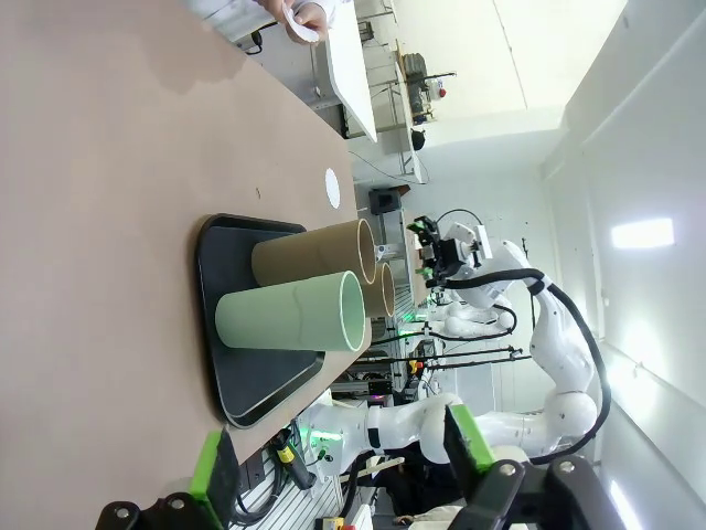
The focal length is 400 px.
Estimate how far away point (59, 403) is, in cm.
22.7
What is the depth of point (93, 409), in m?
0.259
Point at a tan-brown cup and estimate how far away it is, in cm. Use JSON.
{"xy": [339, 247], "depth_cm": 48.0}
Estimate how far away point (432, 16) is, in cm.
417.4
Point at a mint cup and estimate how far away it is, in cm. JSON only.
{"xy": [314, 314], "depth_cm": 38.5}
